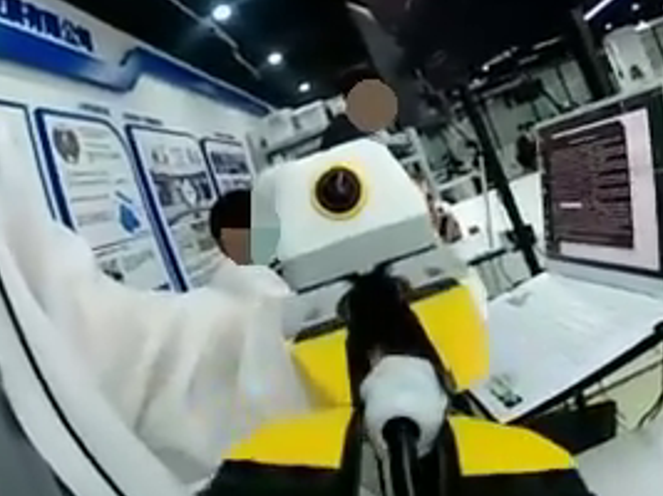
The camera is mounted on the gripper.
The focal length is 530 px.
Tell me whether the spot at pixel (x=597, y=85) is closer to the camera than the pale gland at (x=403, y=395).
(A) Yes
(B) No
(B)
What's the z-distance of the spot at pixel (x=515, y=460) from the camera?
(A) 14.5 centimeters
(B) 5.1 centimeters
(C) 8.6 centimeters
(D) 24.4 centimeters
(C)
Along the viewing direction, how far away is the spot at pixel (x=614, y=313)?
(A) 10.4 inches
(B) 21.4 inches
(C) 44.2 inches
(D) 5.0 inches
(B)
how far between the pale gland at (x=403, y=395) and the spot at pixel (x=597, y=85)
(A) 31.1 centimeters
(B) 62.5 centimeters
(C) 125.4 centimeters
(B)
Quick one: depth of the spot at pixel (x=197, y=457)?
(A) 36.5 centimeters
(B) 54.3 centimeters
(A)
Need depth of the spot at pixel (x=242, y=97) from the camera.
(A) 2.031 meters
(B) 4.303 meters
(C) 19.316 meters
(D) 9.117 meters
(B)
